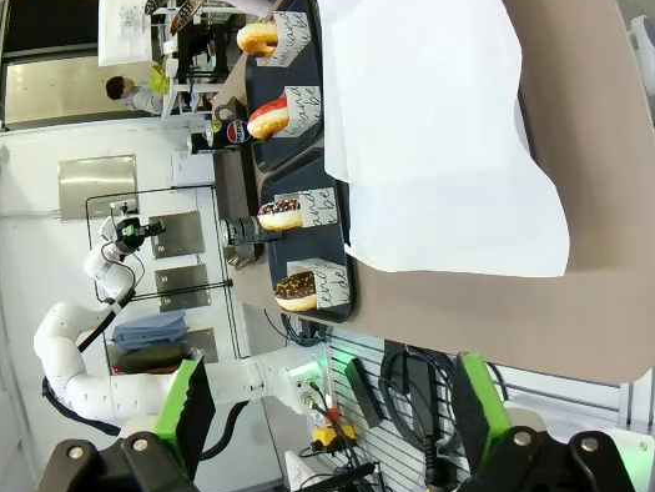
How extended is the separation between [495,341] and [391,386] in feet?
0.915

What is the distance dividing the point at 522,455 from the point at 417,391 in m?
0.537

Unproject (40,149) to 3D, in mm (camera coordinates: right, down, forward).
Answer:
(-1877, -633, 2529)

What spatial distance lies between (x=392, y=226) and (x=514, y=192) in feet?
0.527

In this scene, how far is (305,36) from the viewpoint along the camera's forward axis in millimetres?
585

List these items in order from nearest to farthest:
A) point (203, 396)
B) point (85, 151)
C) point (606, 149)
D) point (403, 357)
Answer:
point (203, 396)
point (606, 149)
point (403, 357)
point (85, 151)

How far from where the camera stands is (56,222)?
2.601 m

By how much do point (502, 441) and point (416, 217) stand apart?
1.123 ft

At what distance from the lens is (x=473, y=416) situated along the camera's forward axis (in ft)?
0.354

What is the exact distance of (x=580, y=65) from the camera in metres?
0.277

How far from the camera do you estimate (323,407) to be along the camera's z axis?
0.744m

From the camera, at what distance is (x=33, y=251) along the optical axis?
256.6 cm

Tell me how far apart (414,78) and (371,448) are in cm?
57.6

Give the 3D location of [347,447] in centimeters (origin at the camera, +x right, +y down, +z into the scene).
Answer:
(3.5, 33.7, 71.3)

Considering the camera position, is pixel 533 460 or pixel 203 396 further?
pixel 203 396

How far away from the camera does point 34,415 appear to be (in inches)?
102.02

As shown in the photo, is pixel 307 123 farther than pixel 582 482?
Yes

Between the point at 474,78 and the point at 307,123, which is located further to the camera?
the point at 307,123

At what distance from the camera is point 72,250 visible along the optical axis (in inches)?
103.97

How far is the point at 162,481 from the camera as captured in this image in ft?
0.258

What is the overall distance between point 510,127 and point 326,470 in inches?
27.38

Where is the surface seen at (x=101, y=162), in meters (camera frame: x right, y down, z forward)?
(-1.459, -0.536, 2.668)

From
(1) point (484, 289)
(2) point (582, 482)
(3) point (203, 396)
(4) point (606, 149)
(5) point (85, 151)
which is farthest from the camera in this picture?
(5) point (85, 151)
